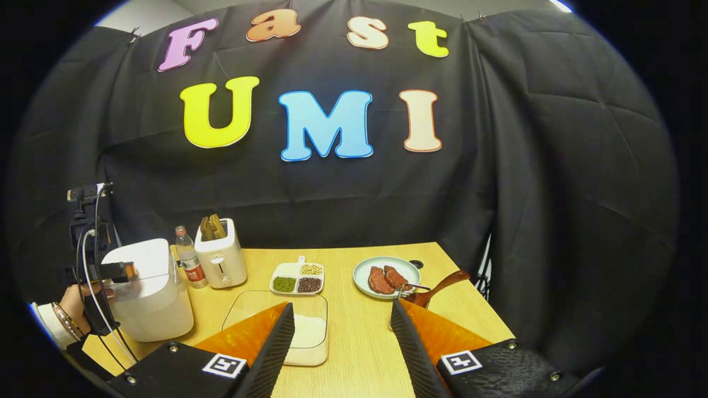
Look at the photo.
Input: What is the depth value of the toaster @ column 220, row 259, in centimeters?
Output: Roughly 50.7 cm
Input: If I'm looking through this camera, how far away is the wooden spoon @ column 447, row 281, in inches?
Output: Roughly 17.7 in
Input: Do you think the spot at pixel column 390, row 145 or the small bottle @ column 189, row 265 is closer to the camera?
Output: The small bottle @ column 189, row 265
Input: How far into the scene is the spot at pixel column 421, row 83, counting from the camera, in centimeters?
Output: Roughly 79.3 cm
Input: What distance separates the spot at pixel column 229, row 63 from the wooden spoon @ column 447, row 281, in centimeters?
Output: Roughly 104.7 cm
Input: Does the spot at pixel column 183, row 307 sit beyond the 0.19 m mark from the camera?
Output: Yes
